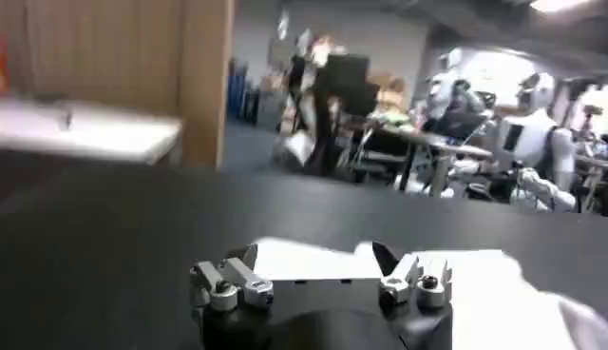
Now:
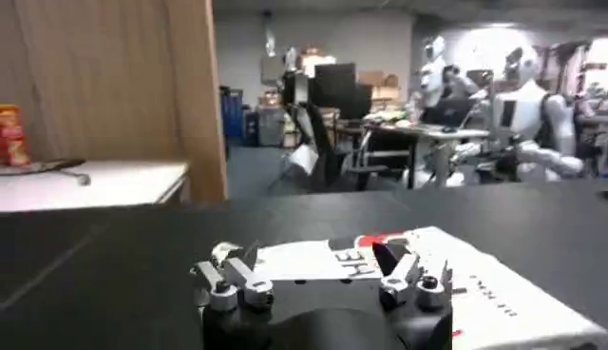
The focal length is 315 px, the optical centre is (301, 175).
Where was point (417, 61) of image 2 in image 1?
[426, 71]
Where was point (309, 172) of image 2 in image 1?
[302, 160]
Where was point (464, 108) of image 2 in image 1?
[472, 124]
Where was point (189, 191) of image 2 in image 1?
[180, 153]
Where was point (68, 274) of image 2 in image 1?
[22, 221]
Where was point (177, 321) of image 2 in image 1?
[147, 304]
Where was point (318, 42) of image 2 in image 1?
[333, 32]
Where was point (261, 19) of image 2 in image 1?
out of view
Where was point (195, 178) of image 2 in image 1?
[188, 141]
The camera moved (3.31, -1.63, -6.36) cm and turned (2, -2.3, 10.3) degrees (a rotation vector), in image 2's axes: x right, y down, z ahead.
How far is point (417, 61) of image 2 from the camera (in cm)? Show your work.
Match in image 1: (426, 71)
Lens distortion: small
Corrected for the turn = (426, 71) rotated by (-2, 2.3, -10.3) degrees = (419, 60)
Parallax in x = 419 - 417 = 2 px, too small to triangulate
Depth ~ 636.9 cm
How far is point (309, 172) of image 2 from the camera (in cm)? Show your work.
Match in image 1: (302, 160)
Lens distortion: small
Corrected for the turn = (302, 160) rotated by (-2, 2.3, -10.3) degrees = (313, 170)
Parallax in x = 313 - 309 = 4 px, too small to triangulate
Depth ~ 357.4 cm
